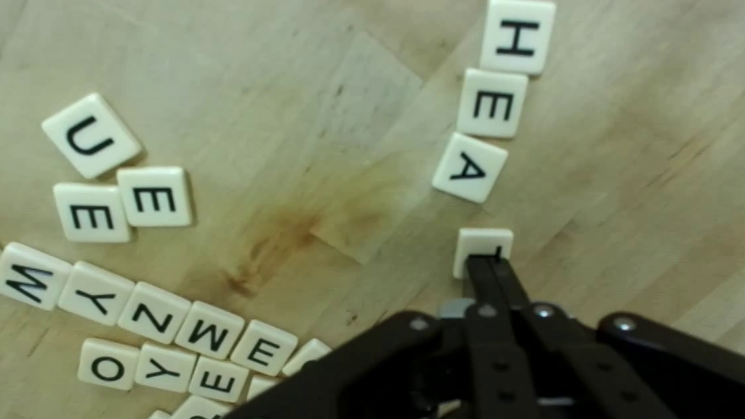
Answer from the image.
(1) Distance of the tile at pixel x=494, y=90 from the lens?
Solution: 145 mm
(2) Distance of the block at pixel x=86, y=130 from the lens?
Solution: 136 mm
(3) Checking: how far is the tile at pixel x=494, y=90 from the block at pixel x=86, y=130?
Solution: 117 mm
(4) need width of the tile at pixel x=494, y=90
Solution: 19 mm
